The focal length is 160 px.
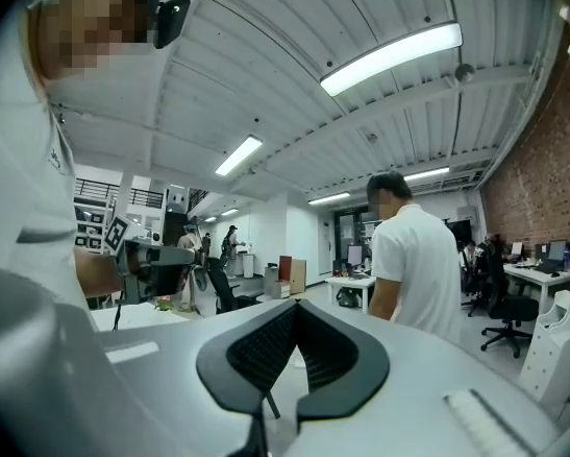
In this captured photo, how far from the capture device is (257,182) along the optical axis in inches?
156.22

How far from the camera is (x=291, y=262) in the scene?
388.3 centimetres

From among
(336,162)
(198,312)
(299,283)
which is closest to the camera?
(198,312)

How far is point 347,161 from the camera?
9.329ft

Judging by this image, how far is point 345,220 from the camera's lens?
181.82 inches

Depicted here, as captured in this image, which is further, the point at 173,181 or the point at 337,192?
the point at 337,192

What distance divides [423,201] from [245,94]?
4.772 metres

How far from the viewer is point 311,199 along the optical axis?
170.90 inches

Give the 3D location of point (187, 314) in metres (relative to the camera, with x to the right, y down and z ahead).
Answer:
(-1.686, 1.467, 2.324)

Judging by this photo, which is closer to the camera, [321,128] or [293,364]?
[293,364]

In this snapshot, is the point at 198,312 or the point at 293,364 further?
the point at 198,312

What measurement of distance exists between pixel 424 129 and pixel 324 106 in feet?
5.401

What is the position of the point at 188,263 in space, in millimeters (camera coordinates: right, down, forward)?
(-161, 58, 241)

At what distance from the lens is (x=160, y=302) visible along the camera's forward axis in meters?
0.764

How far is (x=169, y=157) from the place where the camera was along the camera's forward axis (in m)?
2.645

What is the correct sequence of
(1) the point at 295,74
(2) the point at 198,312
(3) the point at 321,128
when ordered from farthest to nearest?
(2) the point at 198,312 > (3) the point at 321,128 > (1) the point at 295,74

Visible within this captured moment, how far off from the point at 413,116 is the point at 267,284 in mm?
4483

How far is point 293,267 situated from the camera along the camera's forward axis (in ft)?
12.831

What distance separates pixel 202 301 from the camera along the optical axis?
318.3cm

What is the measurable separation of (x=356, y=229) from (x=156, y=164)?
213.46 inches

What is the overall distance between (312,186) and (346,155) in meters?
1.592

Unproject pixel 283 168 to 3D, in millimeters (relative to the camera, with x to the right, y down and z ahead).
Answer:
(-34, -1294, 3268)

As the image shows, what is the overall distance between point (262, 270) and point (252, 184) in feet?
8.293
